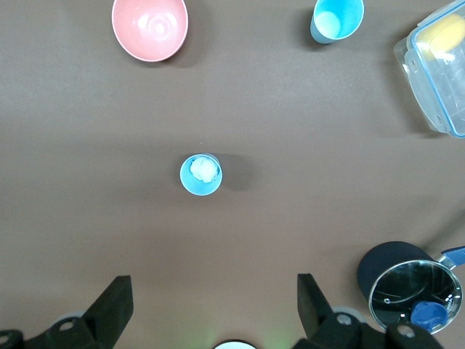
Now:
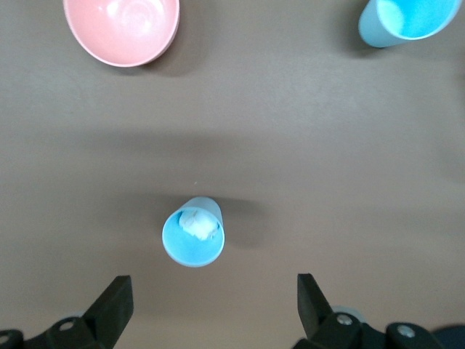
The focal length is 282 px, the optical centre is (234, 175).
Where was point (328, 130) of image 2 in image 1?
[292, 102]
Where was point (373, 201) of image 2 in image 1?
[327, 152]
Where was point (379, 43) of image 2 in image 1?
[324, 41]
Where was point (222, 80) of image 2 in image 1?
[218, 69]
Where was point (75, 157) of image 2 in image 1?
[115, 128]
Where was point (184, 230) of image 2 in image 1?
[194, 176]
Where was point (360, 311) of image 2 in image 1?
[323, 235]
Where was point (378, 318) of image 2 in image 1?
[336, 240]
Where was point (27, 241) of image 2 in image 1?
[79, 191]
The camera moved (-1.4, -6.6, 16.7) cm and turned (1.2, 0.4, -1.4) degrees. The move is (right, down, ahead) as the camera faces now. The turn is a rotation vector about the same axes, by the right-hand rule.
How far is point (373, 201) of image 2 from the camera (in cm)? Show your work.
In image 1: (327, 152)
Lens distortion: small
With the camera's turn undone = (327, 152) rotated by (-1.2, -0.4, 1.4) degrees = (325, 160)
Shift in x = 325 - 373 = -48 px
Pixels from centre = 325 - 234 = 91 px
Depth = (focal length · move right - pixels from centre · move ahead) / shift = (282 · (-1.4) - 91 · 16.7) / (-48) = (-394.8 - 1519.7) / (-48) = -1914.5 / (-48) = 39.9 cm
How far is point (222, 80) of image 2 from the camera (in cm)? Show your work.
In image 1: (218, 69)
Lens distortion: small
With the camera's turn undone = (218, 69) rotated by (-1.2, -0.4, 1.4) degrees = (219, 75)
Shift in y = 75 - 80 = -5 px, too small to triangulate
Depth by eye ≈ 37.4 cm
